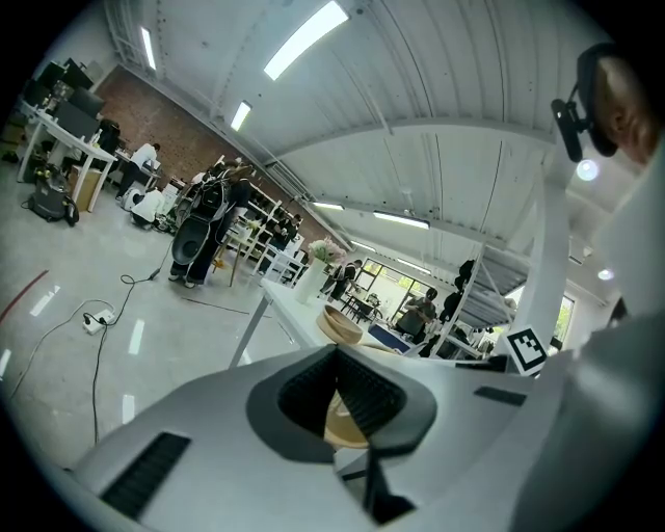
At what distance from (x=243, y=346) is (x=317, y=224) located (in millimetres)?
4799

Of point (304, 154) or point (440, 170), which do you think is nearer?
point (440, 170)

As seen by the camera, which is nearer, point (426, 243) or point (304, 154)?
point (304, 154)

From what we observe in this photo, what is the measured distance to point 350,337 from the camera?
53.6 cm

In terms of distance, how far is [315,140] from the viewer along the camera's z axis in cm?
235.1

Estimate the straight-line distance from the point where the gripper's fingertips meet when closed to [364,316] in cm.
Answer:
455.6

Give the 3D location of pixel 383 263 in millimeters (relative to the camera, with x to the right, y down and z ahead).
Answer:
(1571, -92, 4636)

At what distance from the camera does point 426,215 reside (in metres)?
2.715

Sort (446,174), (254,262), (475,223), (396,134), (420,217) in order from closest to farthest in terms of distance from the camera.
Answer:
(396,134) → (446,174) → (475,223) → (420,217) → (254,262)

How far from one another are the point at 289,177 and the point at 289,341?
428.8 centimetres

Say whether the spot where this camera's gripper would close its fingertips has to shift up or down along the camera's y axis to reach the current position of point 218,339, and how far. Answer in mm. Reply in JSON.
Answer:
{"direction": "down", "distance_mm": 551}

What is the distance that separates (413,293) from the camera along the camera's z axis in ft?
13.825

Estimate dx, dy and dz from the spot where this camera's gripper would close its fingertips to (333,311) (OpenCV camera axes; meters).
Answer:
(-0.005, 0.152, 0.591)

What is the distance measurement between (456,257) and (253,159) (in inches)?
237.21

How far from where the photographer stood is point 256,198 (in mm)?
3840

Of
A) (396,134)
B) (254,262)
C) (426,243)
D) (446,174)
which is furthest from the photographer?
(254,262)

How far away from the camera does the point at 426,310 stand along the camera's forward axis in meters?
2.504

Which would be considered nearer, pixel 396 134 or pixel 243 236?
pixel 396 134

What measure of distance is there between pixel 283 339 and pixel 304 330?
4.752 feet

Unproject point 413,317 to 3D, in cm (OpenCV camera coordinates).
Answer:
(142.3, 90.2, 251.7)

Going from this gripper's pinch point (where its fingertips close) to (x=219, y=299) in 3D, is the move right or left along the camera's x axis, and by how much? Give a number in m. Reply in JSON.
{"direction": "left", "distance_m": 1.330}

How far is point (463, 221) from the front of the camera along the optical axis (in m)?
2.191

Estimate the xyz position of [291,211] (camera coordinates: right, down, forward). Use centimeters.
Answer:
(-126.3, -170.5, 461.8)

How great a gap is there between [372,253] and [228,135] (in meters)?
5.401

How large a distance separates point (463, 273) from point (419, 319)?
149.2 centimetres

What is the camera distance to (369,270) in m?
4.746

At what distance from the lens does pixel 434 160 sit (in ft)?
5.207
